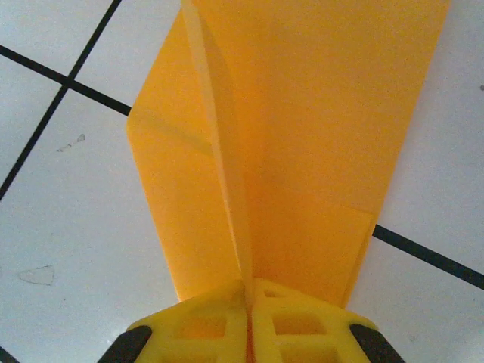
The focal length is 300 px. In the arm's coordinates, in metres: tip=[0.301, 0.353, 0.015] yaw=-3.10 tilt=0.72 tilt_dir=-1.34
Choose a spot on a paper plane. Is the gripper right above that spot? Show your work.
Paper plane: pixel (302, 137)
Where the gripper would land: (249, 293)
Offset right in the picture ≈ 0.019 m
Offset up in the picture ≈ 0.049 m
Picture right, in the arm's axes = (cos(yaw), sin(yaw)) = (cos(-3.10), sin(-3.10)) = (-0.999, -0.042)
Picture up, in the arm's axes = (-sin(yaw), cos(yaw)) = (0.042, -0.999)
Move = offset right · picture right + offset up · picture up = 0.019 · (-0.999, -0.042) + 0.049 · (0.042, -0.999) = (-0.017, -0.050) m
New position = tip + move = (0.301, 0.353) + (-0.017, -0.050) = (0.284, 0.303) m
Length of the move = √((-0.017)² + (-0.050)²) = 0.053 m
Lined up (within 0.02 m)? 0.053 ≥ 0.02, so no
